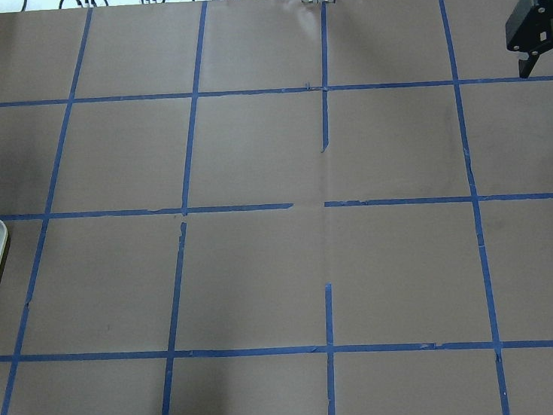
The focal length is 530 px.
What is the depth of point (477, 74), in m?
0.980
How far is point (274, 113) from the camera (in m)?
0.963
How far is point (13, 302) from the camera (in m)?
0.841
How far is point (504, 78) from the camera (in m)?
0.970
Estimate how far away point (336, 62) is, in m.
1.004
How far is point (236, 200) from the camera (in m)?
0.900
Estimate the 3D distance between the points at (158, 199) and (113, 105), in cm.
23.0
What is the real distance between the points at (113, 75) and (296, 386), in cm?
69.1
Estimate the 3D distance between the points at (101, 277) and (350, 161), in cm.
45.7
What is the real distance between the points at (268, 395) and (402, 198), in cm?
37.7
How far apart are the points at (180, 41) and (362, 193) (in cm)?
49.1
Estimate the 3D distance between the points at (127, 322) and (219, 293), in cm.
15.0
